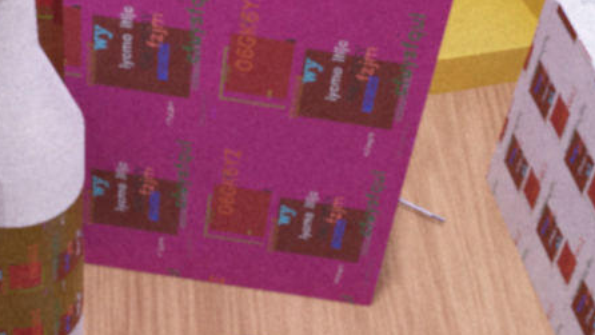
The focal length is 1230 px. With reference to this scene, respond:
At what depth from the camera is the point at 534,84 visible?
0.835 meters

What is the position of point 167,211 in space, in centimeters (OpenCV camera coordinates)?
(-8.2, 2.8, 77.5)

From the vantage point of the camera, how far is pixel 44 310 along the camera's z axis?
690 millimetres

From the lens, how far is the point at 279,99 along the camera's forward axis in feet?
2.304

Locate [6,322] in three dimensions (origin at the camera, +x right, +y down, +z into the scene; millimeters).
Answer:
(-164, 87, 688)

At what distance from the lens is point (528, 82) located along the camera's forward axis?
0.843 metres

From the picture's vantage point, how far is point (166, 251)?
80.1 centimetres

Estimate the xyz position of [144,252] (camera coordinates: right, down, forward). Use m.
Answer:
(-0.100, 0.056, 0.804)

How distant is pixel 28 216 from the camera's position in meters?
0.632

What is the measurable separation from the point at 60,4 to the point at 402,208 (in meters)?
0.282

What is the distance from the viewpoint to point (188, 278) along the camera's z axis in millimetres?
818

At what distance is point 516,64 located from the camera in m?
1.000

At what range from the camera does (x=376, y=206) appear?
29.72 inches
